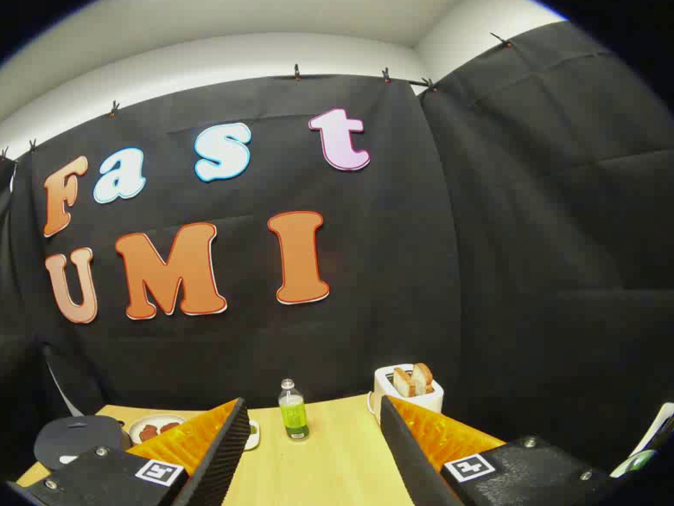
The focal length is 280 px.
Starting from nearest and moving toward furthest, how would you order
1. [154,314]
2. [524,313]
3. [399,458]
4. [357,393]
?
[399,458], [524,313], [154,314], [357,393]

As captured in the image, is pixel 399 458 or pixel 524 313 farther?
pixel 524 313

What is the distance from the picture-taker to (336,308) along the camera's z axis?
848 millimetres

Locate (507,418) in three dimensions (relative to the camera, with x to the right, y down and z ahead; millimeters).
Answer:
(589, 585, 618)

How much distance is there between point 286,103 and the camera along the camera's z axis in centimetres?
85.7

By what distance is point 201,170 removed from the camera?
78.6 cm

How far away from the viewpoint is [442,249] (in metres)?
0.928

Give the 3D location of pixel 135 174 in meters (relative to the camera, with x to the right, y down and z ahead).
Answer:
(-0.691, -0.339, 0.740)

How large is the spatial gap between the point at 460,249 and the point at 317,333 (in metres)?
0.601

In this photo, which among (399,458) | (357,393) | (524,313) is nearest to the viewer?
(399,458)

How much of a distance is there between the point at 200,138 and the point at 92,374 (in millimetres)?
1122

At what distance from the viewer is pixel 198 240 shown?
0.771 metres

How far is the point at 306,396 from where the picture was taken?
81.4 centimetres

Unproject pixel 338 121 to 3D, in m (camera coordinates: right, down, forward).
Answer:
(0.015, -0.537, 0.888)

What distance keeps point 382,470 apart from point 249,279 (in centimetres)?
69.1

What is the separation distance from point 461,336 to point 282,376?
26.03 inches

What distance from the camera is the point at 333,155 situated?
0.875 metres

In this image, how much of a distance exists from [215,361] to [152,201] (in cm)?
64.4

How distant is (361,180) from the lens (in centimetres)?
88.8

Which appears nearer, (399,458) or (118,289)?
(399,458)

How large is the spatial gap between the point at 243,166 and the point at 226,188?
0.328 feet

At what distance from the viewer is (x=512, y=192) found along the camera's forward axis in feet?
2.290
